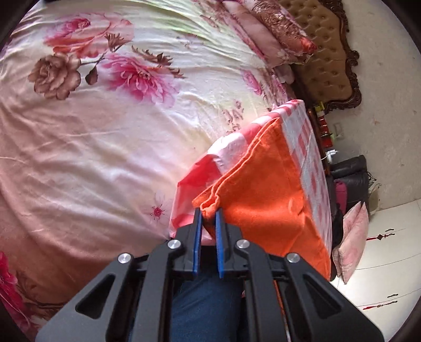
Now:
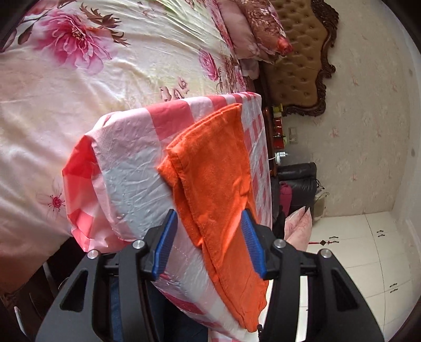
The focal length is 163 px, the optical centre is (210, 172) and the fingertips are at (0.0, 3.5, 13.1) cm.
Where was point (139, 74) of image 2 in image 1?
[203, 102]
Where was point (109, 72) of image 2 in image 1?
[180, 104]
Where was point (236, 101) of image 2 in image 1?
[287, 114]
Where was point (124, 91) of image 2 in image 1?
[196, 118]
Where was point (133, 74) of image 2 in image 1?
[198, 103]
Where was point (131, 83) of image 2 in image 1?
[199, 111]
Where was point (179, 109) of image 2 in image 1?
[258, 129]
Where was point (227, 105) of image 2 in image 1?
[282, 119]
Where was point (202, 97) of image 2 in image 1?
[265, 117]
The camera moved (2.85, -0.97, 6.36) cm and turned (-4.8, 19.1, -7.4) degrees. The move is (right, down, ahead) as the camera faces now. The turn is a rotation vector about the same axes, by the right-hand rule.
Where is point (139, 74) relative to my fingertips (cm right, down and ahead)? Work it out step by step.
In image 1: (203, 102)
Lens distortion: too large to triangulate
Depth by eye ≈ 22.6 cm
Right of the camera ≈ -12.5 cm
Down from the camera ≈ -17.0 cm
Offset = (right, down, depth) − fingertips = (-12.5, -17.0, 22.6) − (0.0, 3.5, 13.1) = (-12.5, -20.5, 9.5) cm
Between the fingers? no
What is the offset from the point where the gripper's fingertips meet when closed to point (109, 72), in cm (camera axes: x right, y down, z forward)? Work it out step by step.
In image 1: (180, 104)
Lens distortion: too large to triangulate
Depth by eye ≈ 17.3 cm
Right of the camera ≈ -15.2 cm
Down from the camera ≈ -14.9 cm
Offset = (right, down, depth) − fingertips = (-15.2, -14.9, 17.3) − (0.0, 3.5, 13.1) = (-15.2, -18.4, 4.2) cm
Between the fingers? no
